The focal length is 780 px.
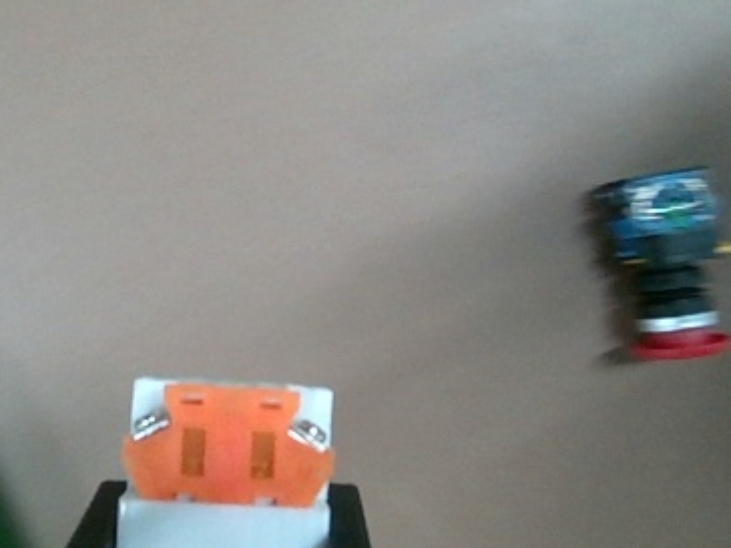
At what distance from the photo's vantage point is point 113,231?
325mm

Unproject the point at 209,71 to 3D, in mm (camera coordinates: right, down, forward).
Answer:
(-67, -87, 326)

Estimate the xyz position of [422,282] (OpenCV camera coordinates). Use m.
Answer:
(0.024, 0.003, 0.346)

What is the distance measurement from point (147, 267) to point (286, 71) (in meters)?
0.10

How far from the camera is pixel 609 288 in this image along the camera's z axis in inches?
14.11

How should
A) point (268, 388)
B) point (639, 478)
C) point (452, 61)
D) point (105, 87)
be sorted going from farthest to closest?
point (639, 478), point (452, 61), point (105, 87), point (268, 388)

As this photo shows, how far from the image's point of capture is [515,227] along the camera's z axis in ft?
1.15

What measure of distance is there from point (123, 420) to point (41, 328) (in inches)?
2.12

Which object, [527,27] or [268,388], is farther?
[527,27]

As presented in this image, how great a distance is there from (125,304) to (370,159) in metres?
0.12

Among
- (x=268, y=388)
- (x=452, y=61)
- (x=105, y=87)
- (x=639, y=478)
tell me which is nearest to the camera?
(x=268, y=388)

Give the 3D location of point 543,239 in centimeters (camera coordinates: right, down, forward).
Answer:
(7.7, -1.5, 35.2)

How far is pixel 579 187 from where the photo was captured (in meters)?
0.35

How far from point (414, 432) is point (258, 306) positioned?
89 millimetres

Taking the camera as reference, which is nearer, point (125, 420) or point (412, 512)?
point (125, 420)

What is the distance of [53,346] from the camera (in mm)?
325

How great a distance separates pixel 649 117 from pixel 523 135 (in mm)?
57

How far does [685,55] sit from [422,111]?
0.12m

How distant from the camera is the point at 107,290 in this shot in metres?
0.33

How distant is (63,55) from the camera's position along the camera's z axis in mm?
317

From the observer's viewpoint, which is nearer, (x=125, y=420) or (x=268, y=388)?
(x=268, y=388)

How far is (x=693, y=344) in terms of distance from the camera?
1.097ft

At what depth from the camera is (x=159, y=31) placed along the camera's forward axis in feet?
1.06
